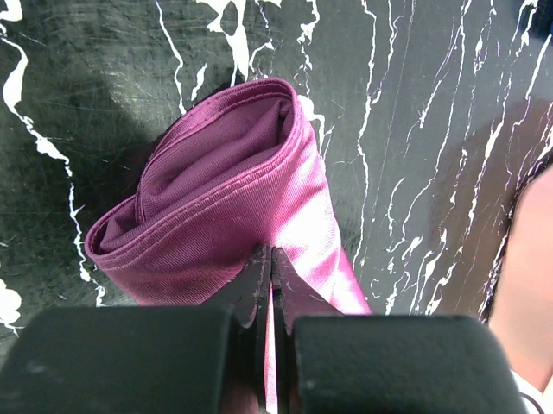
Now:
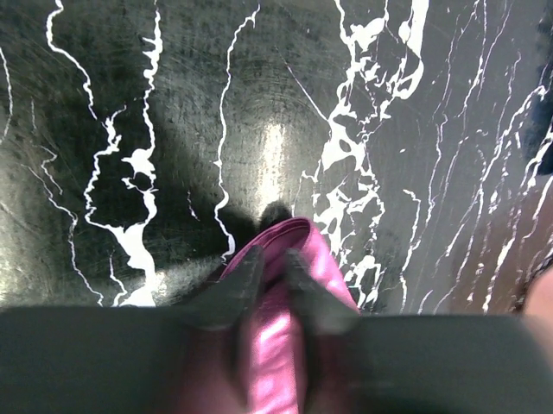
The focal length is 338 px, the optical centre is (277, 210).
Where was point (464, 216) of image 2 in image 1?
[441, 68]
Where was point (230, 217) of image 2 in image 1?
out of view
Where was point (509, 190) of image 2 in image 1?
[497, 41]
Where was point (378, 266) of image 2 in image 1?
[320, 118]
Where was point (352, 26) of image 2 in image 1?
out of view
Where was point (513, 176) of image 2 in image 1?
[503, 19]
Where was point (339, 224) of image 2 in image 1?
[241, 20]
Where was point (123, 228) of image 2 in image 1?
out of view
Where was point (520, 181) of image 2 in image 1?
[512, 31]
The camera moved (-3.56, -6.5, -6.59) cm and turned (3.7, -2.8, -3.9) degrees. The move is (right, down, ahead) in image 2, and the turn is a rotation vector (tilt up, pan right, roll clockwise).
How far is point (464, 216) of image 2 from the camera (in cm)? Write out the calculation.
In image 1: (441, 68)
Lens distortion: small
Corrected for the turn = (441, 68) rotated by (-3.7, 2.8, 3.9) degrees = (466, 102)
Parallax in y = 102 − 216 = -114 px
Pixels from centre = 102 − 210 = -108 px
Depth = (focal length × move down − pixels from centre × move ahead) / parallax = (338 × (-6.5) − (-108) × (-6.59)) / (-114) = (-2197 − 711.72) / (-114) = -2908.72 / (-114) = 25.5 cm
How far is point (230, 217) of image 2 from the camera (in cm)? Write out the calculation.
In image 1: out of view, so can't triangulate
Estimated depth ≈ 14.6 cm
